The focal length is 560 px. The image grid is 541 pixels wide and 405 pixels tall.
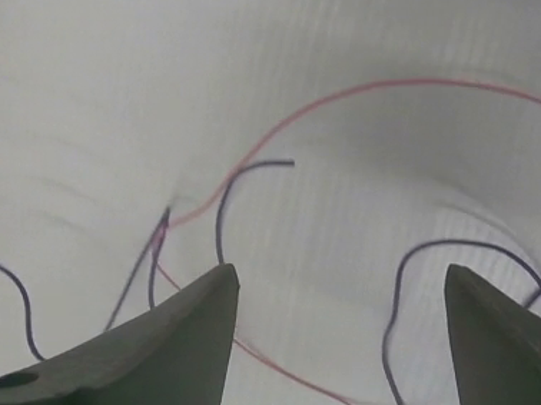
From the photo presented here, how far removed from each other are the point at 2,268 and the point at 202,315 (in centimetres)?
22.4

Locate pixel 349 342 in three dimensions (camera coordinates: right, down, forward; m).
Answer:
(0.035, 0.060, 0.238)

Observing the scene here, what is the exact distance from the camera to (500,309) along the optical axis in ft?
0.345

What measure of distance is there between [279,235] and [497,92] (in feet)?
0.342

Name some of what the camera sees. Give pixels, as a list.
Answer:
- pink strand (455, 85)
- purple strand (454, 242)

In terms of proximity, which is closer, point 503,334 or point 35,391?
point 35,391

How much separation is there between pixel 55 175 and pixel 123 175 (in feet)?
0.124

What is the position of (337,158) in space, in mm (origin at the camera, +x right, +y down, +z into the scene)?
(27, -18, 221)

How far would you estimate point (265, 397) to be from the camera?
26.2 cm

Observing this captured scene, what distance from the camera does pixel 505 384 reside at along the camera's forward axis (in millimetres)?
91

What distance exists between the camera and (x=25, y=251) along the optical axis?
296 mm

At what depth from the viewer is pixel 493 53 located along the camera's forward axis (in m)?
0.190

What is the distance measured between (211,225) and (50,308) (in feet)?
0.355

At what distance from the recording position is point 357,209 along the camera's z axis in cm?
22.3

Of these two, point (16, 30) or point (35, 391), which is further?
point (16, 30)

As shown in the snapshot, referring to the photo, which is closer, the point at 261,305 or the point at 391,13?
the point at 391,13

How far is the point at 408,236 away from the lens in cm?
21.6

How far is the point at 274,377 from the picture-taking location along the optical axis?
0.846ft
